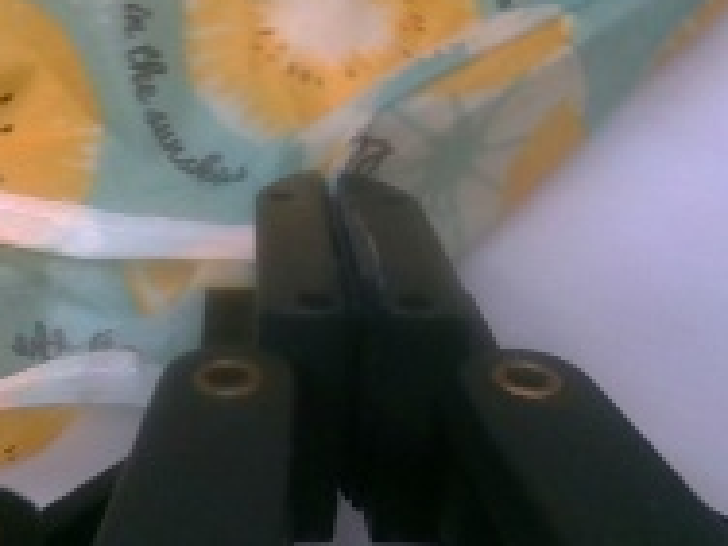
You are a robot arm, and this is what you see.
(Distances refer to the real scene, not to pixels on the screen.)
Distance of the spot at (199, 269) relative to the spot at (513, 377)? Close to 4.8cm.
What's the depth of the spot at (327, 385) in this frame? Close to 8.0cm.
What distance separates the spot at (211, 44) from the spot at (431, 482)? Approximately 7.8cm.
